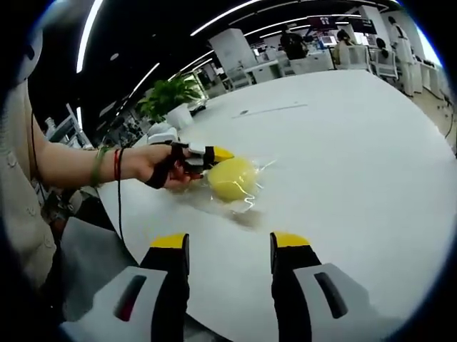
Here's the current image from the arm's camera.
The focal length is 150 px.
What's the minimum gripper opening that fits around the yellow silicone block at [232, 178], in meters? 0.079 m
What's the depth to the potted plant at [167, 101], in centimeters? 71.6 cm
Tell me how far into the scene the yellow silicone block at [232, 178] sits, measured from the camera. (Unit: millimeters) 238 mm
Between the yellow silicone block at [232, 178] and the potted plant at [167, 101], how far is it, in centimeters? 70.1 cm
